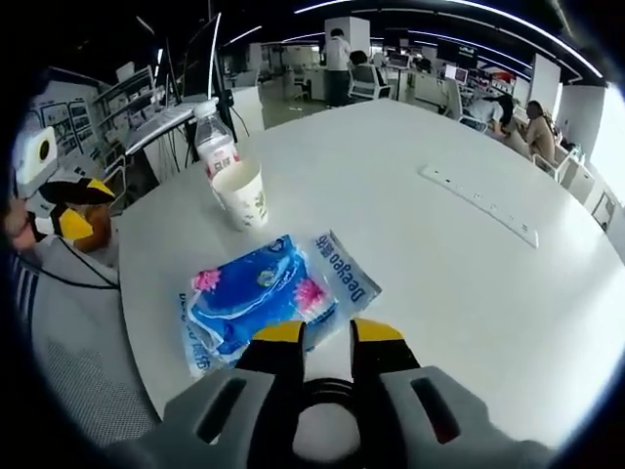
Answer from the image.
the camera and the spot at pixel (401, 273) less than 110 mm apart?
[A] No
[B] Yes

A

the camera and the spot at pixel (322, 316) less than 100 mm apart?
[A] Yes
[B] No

B

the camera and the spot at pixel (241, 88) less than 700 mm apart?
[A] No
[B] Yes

A

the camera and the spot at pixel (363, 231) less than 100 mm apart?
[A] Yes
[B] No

B

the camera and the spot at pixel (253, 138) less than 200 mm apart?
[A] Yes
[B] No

B

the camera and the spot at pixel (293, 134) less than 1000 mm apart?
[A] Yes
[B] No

A

